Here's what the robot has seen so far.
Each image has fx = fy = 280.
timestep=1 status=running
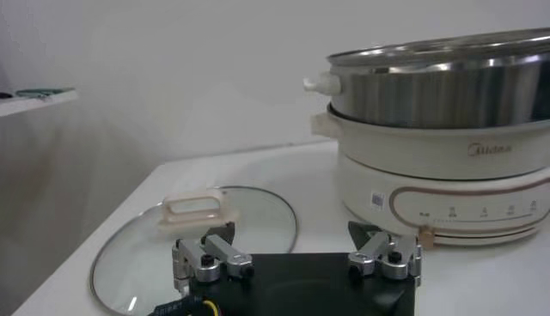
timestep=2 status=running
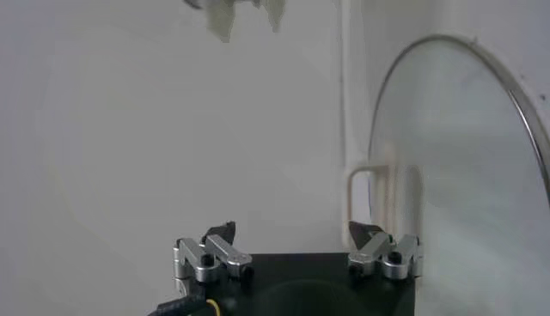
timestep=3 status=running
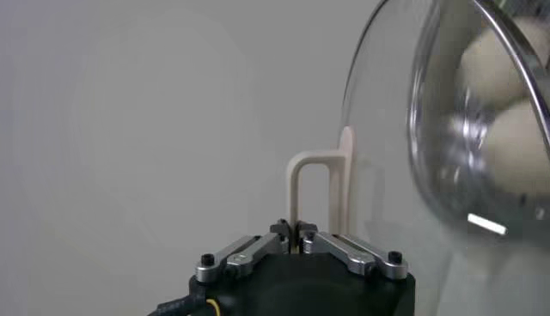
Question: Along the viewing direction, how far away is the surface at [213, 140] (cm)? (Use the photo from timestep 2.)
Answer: 61.5 cm

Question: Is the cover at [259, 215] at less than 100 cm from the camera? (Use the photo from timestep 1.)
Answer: yes

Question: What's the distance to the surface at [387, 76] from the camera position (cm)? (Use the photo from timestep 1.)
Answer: 28.8 cm

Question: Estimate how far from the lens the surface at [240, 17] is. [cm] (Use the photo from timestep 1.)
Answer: 62.3 cm

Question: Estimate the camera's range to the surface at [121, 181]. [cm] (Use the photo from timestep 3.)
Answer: 58.5 cm

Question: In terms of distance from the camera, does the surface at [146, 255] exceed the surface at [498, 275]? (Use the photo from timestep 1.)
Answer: yes

